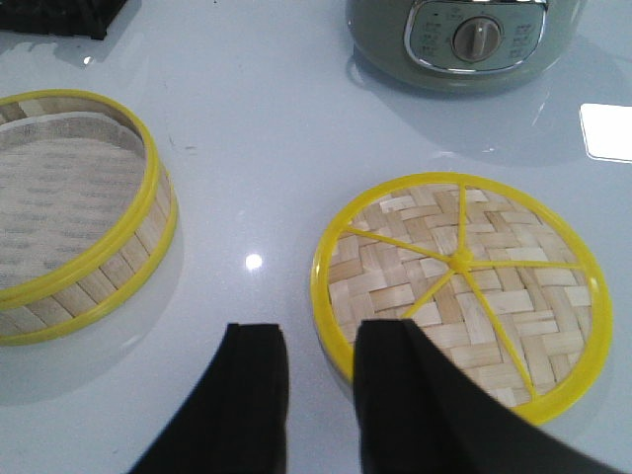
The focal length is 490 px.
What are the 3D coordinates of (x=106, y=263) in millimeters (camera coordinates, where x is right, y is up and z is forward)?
(-149, -27, 352)

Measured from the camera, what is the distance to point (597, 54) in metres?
0.55

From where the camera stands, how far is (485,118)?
501 mm

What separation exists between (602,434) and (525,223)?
157 millimetres

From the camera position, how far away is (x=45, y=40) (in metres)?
0.60

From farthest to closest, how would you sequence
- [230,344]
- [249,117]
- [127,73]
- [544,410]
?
[127,73]
[249,117]
[544,410]
[230,344]

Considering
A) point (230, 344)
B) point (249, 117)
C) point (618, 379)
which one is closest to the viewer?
point (230, 344)

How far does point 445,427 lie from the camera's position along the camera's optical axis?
0.233ft

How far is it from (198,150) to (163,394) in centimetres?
23.9

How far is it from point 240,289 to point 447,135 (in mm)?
258

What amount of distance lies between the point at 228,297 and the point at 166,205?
0.10 metres

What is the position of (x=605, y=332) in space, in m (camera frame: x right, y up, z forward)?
(0.205, -0.075, 0.343)

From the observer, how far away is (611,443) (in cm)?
32.1

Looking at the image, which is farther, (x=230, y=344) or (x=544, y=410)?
(x=544, y=410)

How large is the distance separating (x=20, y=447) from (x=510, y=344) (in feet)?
1.11

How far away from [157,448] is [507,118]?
19.76 inches

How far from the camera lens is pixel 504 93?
52.1 cm

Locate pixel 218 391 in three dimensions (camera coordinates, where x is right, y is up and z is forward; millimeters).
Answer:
(-16, -28, 82)

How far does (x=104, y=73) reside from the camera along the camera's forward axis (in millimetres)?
561

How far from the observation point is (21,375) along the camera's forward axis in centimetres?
36.0

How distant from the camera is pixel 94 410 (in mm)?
343

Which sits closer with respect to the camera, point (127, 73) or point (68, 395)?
point (68, 395)
